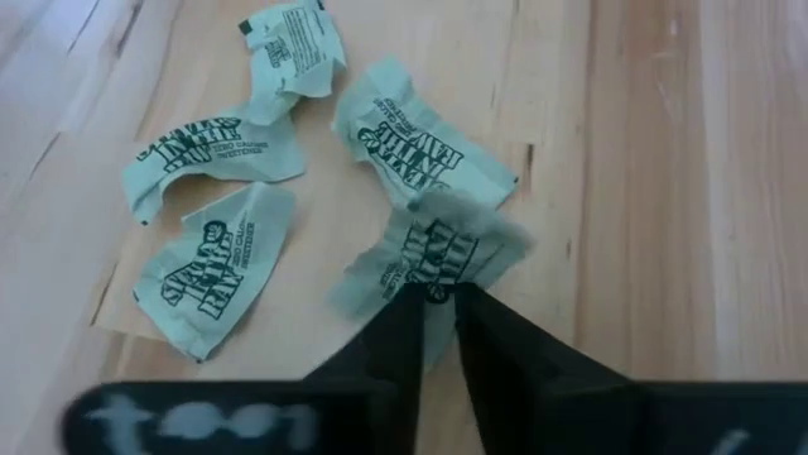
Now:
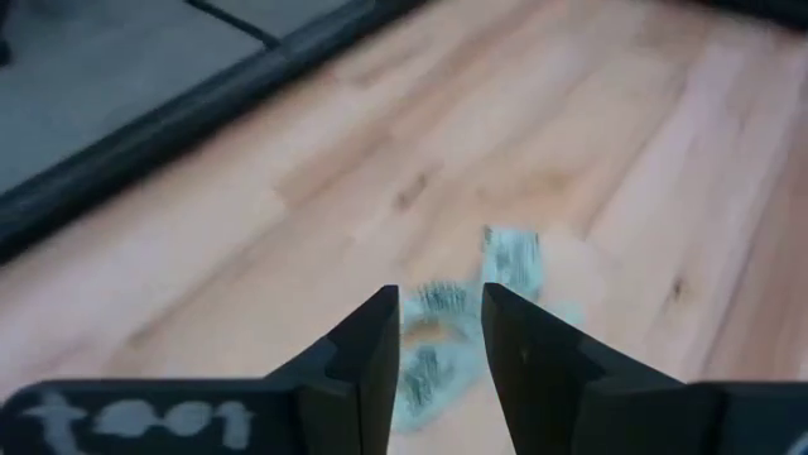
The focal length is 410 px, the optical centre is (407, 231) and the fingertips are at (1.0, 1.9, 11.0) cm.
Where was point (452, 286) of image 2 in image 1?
[212, 118]
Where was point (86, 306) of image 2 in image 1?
out of view
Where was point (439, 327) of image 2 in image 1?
[214, 186]
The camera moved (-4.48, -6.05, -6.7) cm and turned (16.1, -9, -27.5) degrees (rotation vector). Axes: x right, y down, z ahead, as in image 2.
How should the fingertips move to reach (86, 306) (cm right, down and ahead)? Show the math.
In image 1: out of view, so can't triangulate
Depth ≈ 21.9 cm
Right of the camera ≈ -17.4 cm
Down from the camera ≈ 4.1 cm
Offset = (right, down, depth) − fingertips = (-17.4, 4.1, 21.9) − (1.0, 1.9, 11.0) = (-18.4, 2.2, 10.9) cm
Between the fingers? no
